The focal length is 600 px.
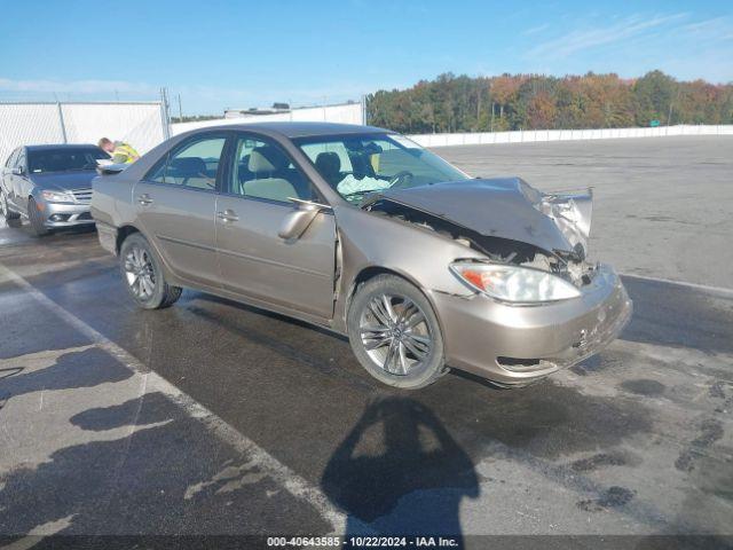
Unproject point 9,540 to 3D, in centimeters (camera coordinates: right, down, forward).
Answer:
(-150, 112, 254)

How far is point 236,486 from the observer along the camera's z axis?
2873 mm

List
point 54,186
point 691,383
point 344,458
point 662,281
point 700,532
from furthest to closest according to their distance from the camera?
point 54,186 → point 662,281 → point 691,383 → point 344,458 → point 700,532

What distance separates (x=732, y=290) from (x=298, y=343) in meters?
4.40

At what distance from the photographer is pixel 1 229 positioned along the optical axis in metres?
11.8

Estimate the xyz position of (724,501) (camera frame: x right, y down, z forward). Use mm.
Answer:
(1568, 991, 2641)

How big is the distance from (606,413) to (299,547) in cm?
200

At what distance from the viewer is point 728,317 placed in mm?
5176

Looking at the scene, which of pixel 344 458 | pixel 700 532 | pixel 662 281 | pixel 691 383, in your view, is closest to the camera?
pixel 700 532

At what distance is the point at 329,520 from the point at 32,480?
1.55m

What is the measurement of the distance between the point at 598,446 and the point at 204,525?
1.99 meters

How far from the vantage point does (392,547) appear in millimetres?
2439

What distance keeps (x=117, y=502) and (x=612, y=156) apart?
103ft

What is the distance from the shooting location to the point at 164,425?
3.51 metres

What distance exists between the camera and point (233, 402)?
3799 mm

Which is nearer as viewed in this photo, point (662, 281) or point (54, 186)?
point (662, 281)

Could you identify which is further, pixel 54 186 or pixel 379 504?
pixel 54 186

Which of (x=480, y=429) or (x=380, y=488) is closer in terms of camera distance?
(x=380, y=488)

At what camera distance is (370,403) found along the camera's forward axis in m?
3.69

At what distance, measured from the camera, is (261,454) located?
3158 millimetres

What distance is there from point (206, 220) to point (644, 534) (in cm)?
366

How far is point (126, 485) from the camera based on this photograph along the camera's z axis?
9.59ft

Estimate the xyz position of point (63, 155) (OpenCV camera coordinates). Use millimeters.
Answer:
(-5671, -2240, 11281)
